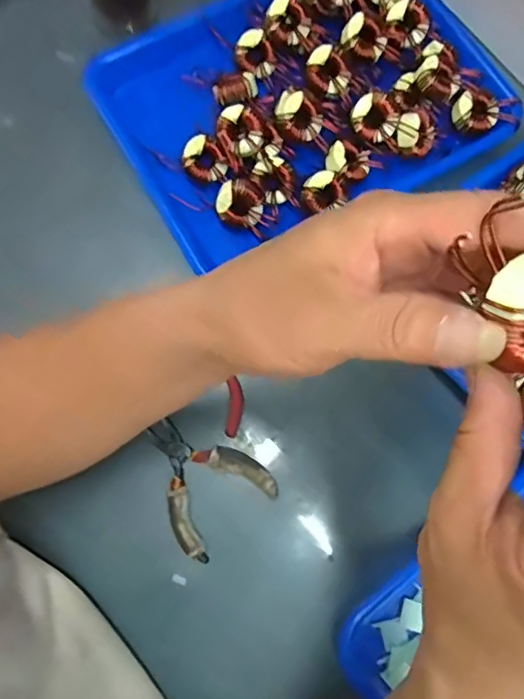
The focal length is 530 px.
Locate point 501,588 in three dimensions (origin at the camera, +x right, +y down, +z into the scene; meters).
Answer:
(0.075, 0.074, 0.159)

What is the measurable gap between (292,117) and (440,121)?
13.9 centimetres

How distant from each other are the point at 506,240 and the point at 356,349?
0.064m

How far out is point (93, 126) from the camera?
619mm

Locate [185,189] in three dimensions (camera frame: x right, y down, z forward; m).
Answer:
(-0.068, -0.145, 0.486)

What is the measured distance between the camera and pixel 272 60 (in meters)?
0.490

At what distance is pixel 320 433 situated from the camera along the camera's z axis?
462 mm

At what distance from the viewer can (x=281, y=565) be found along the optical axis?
43.5 centimetres

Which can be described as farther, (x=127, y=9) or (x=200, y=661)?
(x=127, y=9)

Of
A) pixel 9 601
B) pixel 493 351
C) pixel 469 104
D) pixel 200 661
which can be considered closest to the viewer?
pixel 493 351

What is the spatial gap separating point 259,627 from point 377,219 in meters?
0.354

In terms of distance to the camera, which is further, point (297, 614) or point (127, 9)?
point (127, 9)

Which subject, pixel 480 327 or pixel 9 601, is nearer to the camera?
pixel 480 327

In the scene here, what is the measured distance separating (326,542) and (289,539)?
0.031 meters

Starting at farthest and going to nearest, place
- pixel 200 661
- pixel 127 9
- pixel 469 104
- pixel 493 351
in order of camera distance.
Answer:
1. pixel 127 9
2. pixel 469 104
3. pixel 200 661
4. pixel 493 351

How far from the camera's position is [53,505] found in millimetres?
416

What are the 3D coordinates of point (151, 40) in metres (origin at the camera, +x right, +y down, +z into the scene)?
(-0.100, -0.283, 0.493)

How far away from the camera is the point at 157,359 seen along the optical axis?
0.250 metres

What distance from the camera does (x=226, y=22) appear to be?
51.0 cm

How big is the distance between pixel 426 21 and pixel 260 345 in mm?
424

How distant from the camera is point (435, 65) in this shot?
45.1cm

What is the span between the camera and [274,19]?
0.468m

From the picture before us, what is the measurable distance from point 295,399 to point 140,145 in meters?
0.263
